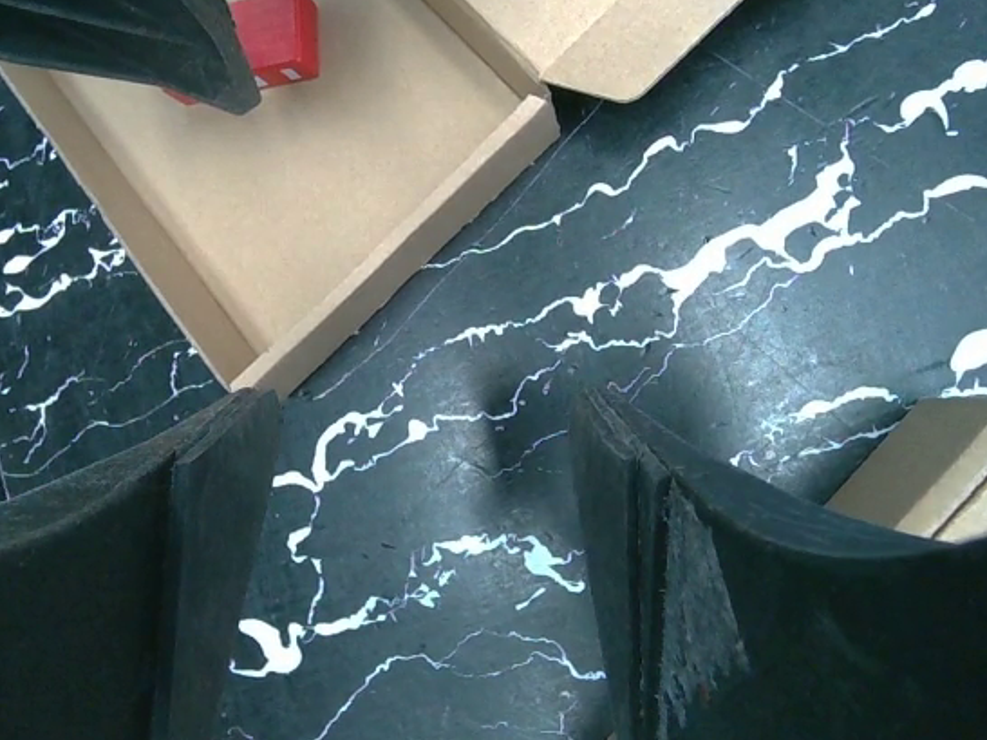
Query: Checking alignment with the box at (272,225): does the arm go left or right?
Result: Left.
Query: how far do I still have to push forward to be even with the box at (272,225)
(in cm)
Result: About 11.0 cm.
